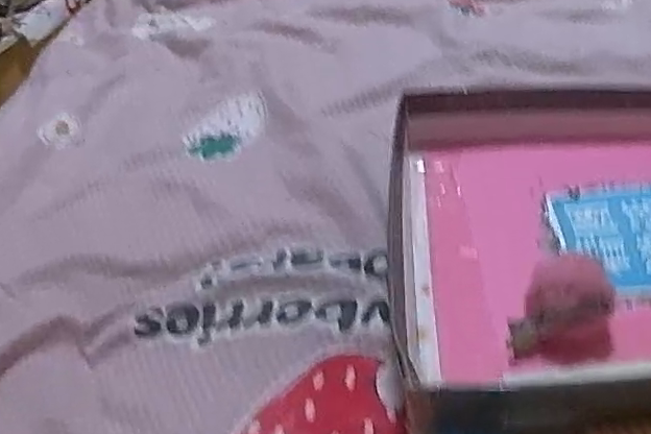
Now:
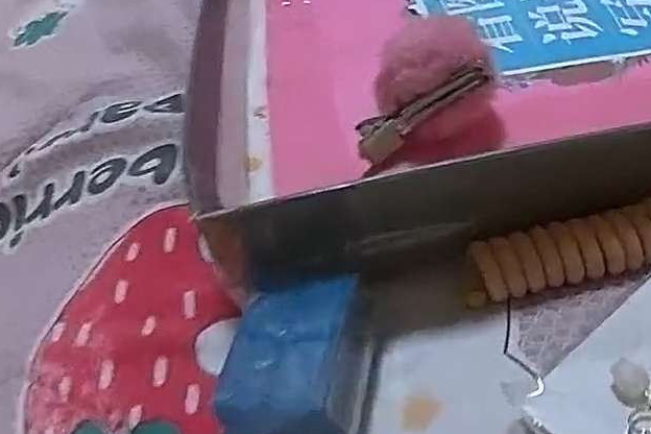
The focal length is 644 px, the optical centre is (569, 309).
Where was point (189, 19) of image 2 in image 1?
[366, 191]
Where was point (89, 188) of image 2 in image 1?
[277, 317]
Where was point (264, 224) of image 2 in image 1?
[454, 398]
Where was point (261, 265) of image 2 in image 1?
[440, 420]
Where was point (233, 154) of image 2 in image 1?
[411, 326]
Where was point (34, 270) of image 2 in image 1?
[226, 373]
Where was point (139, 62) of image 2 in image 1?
[318, 215]
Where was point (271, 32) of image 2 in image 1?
[431, 216]
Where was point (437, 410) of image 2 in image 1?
out of view
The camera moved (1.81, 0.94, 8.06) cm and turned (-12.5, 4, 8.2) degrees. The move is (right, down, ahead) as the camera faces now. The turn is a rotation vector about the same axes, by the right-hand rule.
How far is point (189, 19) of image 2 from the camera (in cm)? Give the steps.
Match in image 1: (366, 191)
Lens distortion: too large to triangulate
Estimated depth ≈ 22.7 cm
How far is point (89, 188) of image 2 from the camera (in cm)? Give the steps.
Match in image 1: (277, 317)
Lens distortion: too large to triangulate
Estimated depth ≈ 18.3 cm
